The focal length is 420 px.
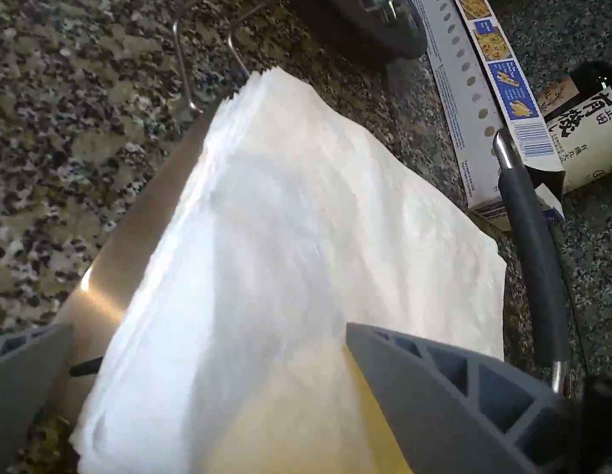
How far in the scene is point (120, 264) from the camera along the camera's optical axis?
13.2 centimetres

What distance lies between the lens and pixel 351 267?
15.8cm

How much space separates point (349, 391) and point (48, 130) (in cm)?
14.3

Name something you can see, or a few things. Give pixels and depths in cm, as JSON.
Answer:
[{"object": "steel plate", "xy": [121, 277], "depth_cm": 13.1}, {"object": "napkin", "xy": [292, 270], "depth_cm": 13.2}]

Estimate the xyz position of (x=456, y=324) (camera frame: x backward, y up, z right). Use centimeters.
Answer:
(-19.0, -3.8, 6.5)

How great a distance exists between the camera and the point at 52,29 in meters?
0.160

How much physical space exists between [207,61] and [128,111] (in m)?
0.068

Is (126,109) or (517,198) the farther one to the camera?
(517,198)

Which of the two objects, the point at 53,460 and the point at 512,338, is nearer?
the point at 53,460

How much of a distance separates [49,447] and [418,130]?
0.338m

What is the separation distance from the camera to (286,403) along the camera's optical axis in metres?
0.108

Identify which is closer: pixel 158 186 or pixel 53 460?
pixel 53 460

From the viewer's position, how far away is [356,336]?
0.121 metres

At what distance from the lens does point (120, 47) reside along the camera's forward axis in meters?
0.182

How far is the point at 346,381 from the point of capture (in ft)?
0.412

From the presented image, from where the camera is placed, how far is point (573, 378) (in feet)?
1.288

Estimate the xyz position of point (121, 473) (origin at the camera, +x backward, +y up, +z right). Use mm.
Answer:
(-76, -49, -35)

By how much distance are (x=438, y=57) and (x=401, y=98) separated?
0.113m
